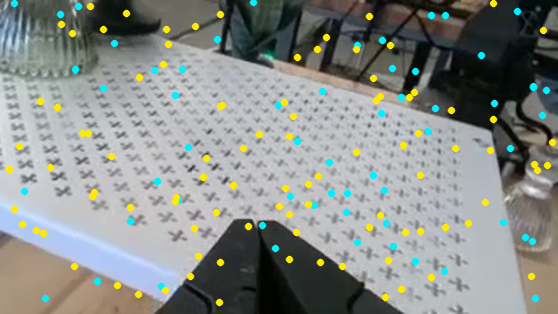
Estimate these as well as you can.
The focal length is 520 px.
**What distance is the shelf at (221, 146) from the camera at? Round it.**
10 in

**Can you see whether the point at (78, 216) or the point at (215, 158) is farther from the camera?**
the point at (215, 158)

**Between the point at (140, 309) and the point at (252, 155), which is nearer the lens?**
the point at (252, 155)

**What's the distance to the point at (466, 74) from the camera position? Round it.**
27 in

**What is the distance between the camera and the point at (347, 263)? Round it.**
8 in

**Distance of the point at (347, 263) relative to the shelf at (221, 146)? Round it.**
4 in

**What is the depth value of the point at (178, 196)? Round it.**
8 in

